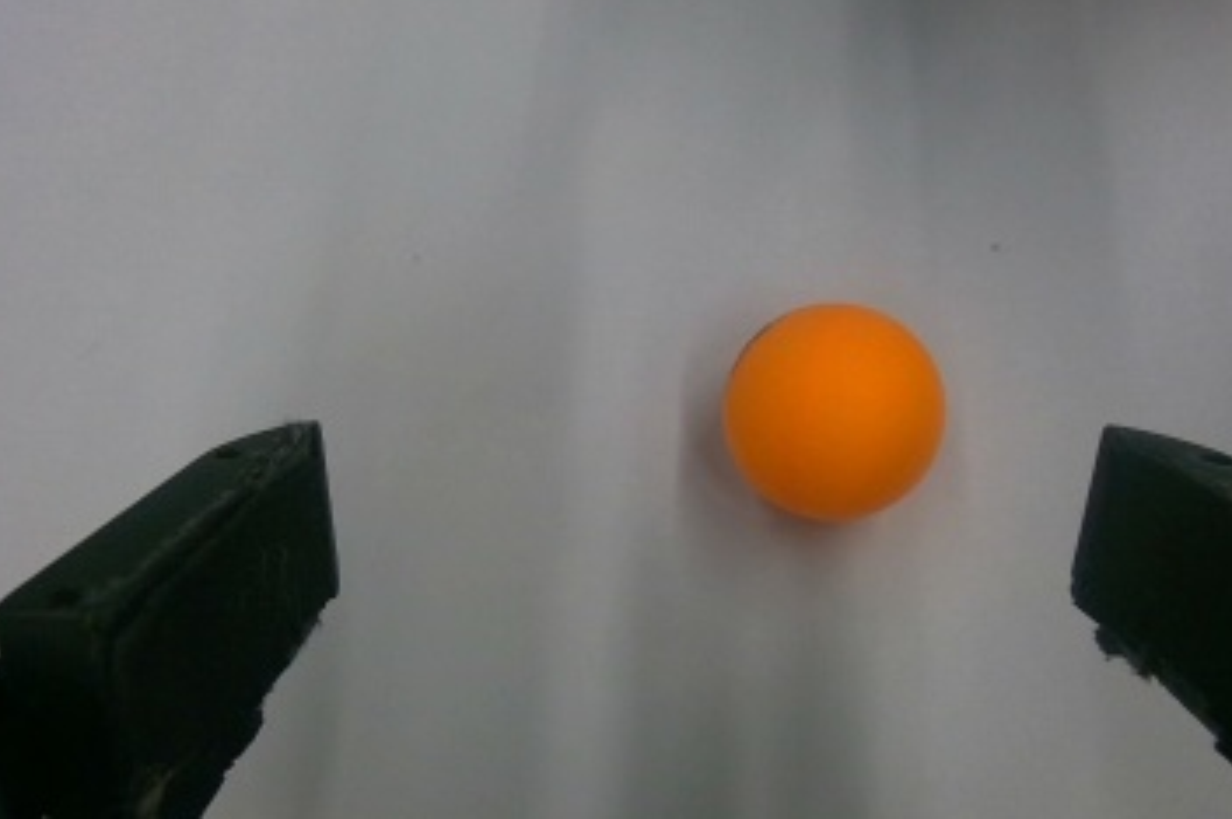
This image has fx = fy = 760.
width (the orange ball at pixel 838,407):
3.8 centimetres
